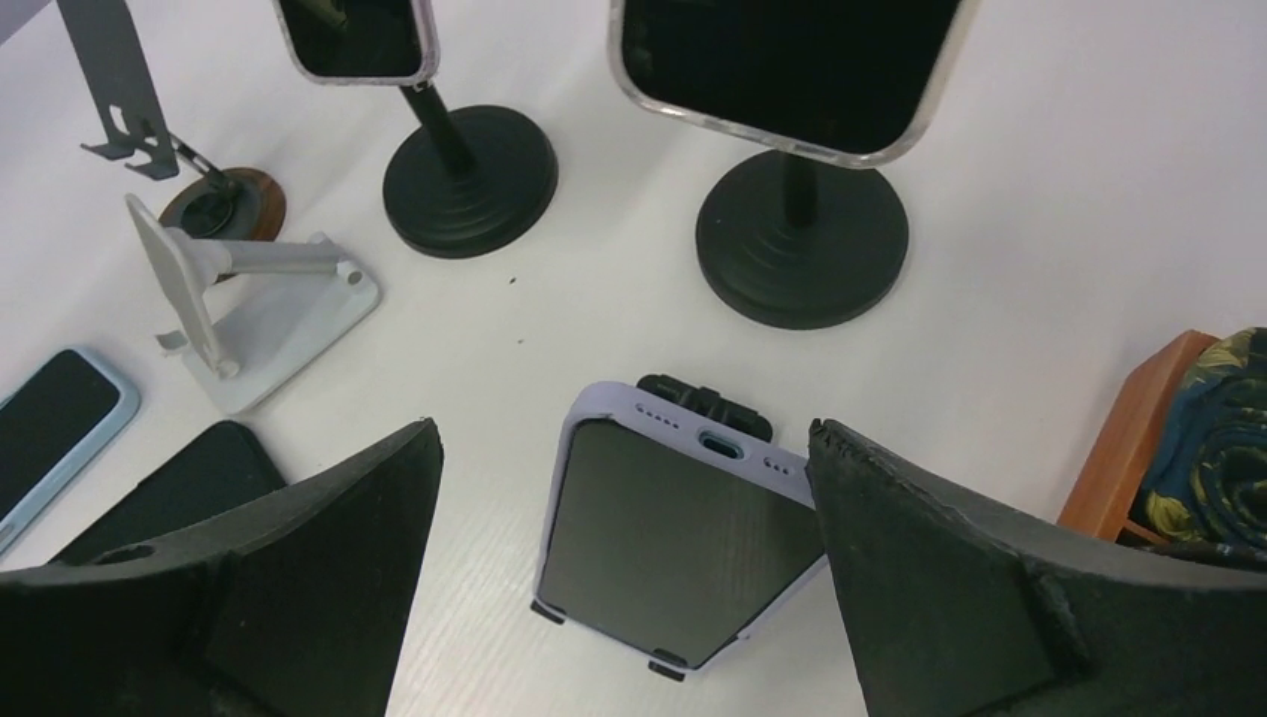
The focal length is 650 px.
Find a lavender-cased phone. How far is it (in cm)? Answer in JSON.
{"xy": [673, 545], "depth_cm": 19.5}
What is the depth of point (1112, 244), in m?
0.33
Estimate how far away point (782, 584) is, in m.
0.19
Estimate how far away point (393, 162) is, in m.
0.41
